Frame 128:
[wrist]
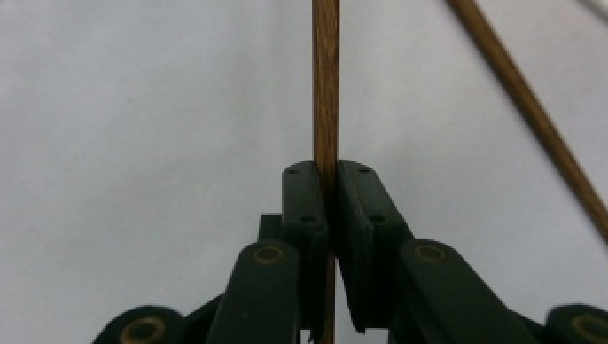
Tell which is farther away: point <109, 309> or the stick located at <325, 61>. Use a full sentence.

Ranking point <109, 309> and the stick located at <325, 61> by depth, the farther comes out as point <109, 309>.

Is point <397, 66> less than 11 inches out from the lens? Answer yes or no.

Yes

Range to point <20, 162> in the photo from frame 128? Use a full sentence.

Point <20, 162> in the photo from frame 128 has a depth from the camera of 5.0 inches.

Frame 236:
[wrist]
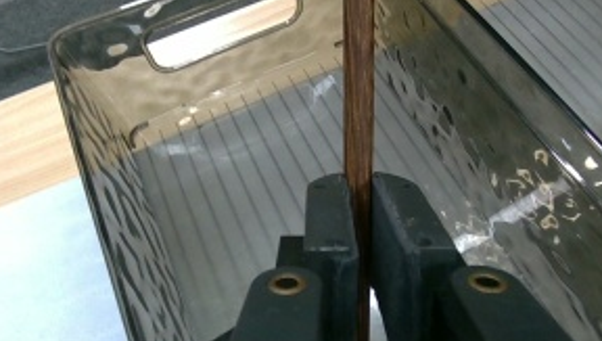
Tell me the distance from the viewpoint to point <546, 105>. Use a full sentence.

Point <546, 105> appears at a camera distance of 6.4 inches.

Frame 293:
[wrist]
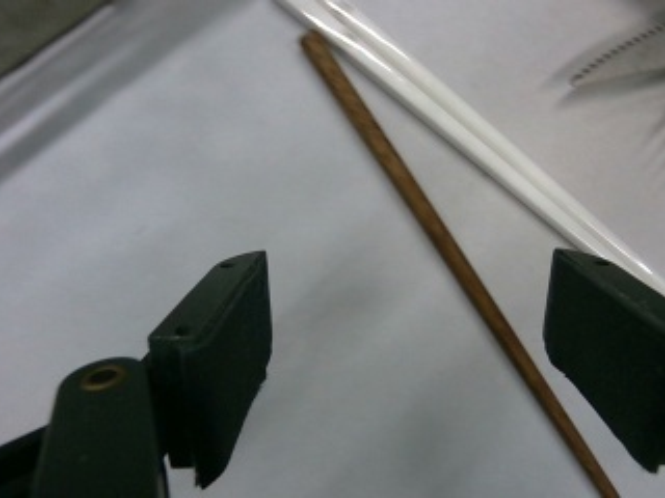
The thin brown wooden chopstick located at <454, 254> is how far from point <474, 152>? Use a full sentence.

The thin brown wooden chopstick located at <454, 254> lies at a distance from point <474, 152> of about 1.4 inches.

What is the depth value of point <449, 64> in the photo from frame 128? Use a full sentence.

From where the picture was taken, point <449, 64> in the photo from frame 128 is about 5.4 inches away.

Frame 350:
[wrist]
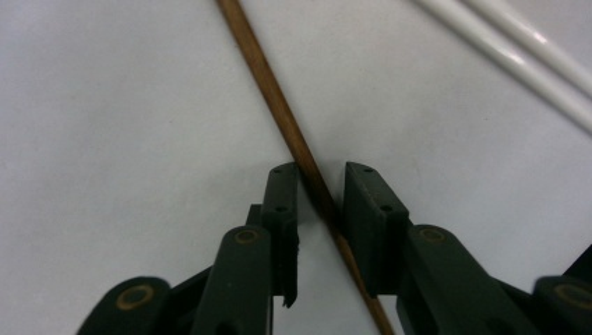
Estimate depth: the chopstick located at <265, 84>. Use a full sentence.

The chopstick located at <265, 84> sits 4.0 inches from the camera.

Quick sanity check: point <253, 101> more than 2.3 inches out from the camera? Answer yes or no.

Yes

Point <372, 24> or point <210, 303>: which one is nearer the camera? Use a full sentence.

Of point <372, 24> and point <210, 303>, nearest the camera position is point <210, 303>.

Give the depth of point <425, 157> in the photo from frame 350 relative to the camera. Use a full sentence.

Point <425, 157> in the photo from frame 350 has a depth from the camera of 4.3 inches.

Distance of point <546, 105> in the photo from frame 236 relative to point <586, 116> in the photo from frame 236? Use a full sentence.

The estimated distance from point <546, 105> in the photo from frame 236 to point <586, 116> in the photo from frame 236 is 4.1 inches.

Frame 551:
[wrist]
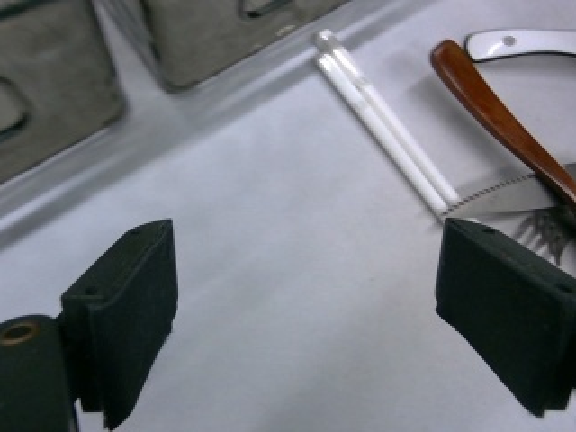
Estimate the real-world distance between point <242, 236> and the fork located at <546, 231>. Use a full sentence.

Point <242, 236> and the fork located at <546, 231> sit about 6.0 inches from each other.

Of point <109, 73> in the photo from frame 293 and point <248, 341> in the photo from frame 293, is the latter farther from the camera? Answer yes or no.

No

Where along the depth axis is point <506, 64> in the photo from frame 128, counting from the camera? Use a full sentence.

Point <506, 64> in the photo from frame 128 appears at a camera distance of 5.5 inches.

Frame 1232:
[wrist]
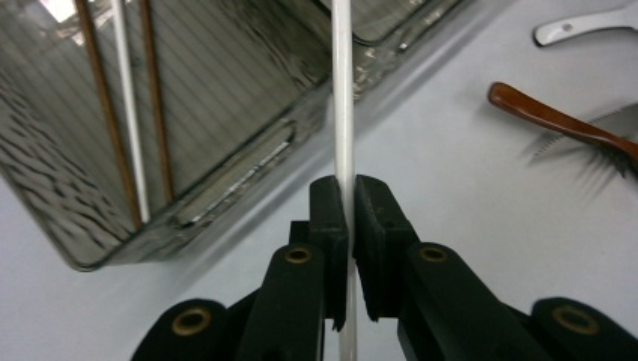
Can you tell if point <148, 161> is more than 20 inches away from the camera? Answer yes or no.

No

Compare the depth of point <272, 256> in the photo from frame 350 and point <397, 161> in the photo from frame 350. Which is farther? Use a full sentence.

As for point <272, 256> in the photo from frame 350 and point <397, 161> in the photo from frame 350, the farther away is point <397, 161> in the photo from frame 350.

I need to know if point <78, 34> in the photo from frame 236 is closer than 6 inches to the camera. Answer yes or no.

No

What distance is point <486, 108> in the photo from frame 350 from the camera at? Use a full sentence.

Along the camera's viewing axis, point <486, 108> in the photo from frame 350 is 4.3 inches out.

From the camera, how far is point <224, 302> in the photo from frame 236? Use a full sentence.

The camera sees point <224, 302> in the photo from frame 236 at a depth of 8.4 inches.

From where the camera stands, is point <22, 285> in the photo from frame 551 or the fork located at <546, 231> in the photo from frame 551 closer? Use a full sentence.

Of point <22, 285> in the photo from frame 551 and the fork located at <546, 231> in the photo from frame 551, the lower depth value goes to point <22, 285> in the photo from frame 551.

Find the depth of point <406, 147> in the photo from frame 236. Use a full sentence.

Point <406, 147> in the photo from frame 236 is at a depth of 9.6 inches.

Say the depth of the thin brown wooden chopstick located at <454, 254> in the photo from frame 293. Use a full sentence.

The range from the camera to the thin brown wooden chopstick located at <454, 254> in the photo from frame 293 is 5.9 inches.

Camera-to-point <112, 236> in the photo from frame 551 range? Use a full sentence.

Point <112, 236> in the photo from frame 551 is at a depth of 6.3 inches.

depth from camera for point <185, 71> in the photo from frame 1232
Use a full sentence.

From the lens, point <185, 71> in the photo from frame 1232 is about 9.4 inches away.

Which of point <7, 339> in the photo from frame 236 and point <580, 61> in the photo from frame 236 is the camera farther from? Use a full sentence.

Of point <7, 339> in the photo from frame 236 and point <580, 61> in the photo from frame 236, the one with the larger depth is point <580, 61> in the photo from frame 236.

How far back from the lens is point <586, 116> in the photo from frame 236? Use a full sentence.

The distance from the camera to point <586, 116> in the photo from frame 236 is 9.5 inches.

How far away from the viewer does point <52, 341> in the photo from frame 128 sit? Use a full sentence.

The scene depth at point <52, 341> in the photo from frame 128 is 5.2 inches.

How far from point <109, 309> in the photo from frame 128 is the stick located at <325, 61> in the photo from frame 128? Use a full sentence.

The distance from the stick located at <325, 61> in the photo from frame 128 to point <109, 309> in the photo from frame 128 is 4.4 inches.

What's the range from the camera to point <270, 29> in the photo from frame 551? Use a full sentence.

Point <270, 29> in the photo from frame 551 is at a depth of 6.9 inches.

